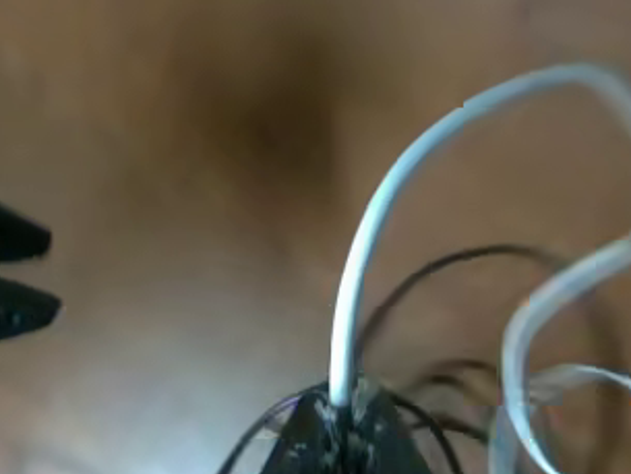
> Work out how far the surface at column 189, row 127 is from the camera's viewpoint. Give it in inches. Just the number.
19.7
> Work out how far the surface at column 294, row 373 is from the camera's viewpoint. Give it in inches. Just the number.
17.5
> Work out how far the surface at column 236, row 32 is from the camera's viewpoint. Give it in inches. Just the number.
20.1
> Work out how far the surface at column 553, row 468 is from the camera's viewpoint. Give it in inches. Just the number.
15.7
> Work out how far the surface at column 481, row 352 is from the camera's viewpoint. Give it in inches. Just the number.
16.7
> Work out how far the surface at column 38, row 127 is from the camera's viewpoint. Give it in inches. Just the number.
20.7
